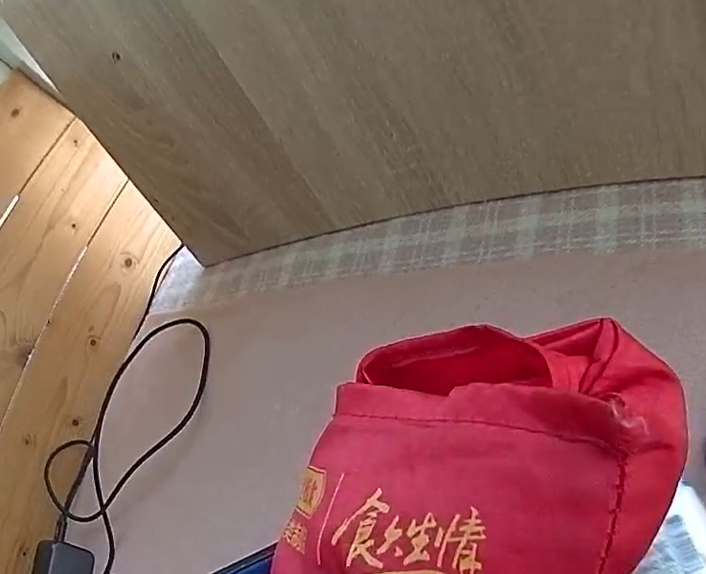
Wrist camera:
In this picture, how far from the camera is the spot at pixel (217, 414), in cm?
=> About 40.0 cm
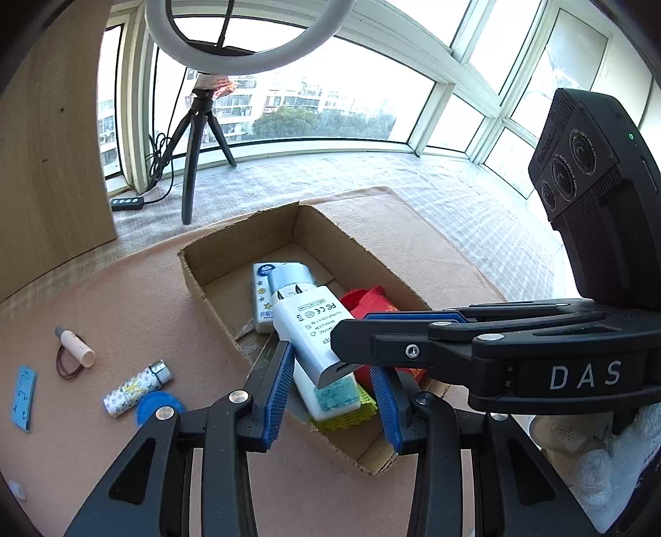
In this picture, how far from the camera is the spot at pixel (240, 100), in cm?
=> About 39.3 cm
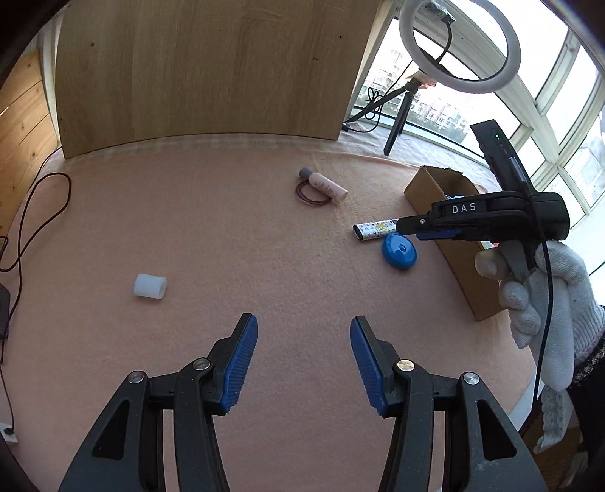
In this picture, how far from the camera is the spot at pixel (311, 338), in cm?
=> About 20.3 cm
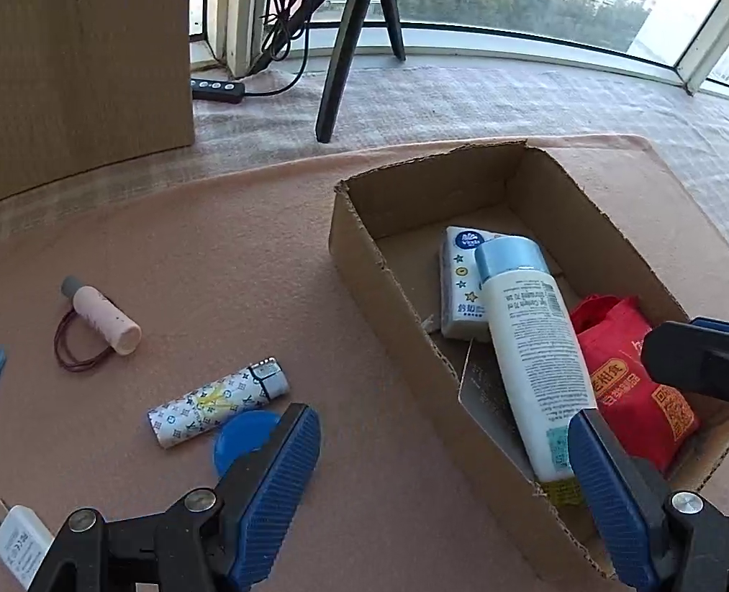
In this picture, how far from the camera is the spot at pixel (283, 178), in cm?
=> About 32.9 cm
